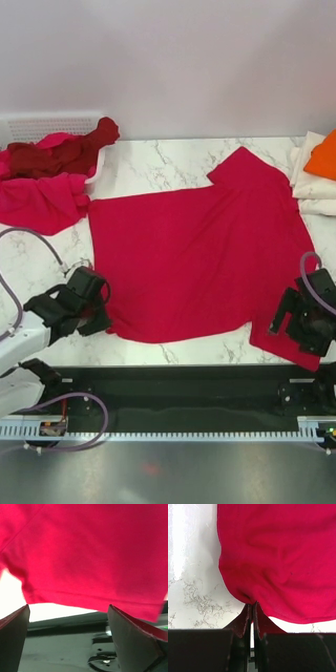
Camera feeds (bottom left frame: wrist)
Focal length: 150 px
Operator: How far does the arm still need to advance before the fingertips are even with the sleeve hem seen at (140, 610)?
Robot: ~1.0 cm
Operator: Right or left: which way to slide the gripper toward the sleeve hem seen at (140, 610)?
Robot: Right
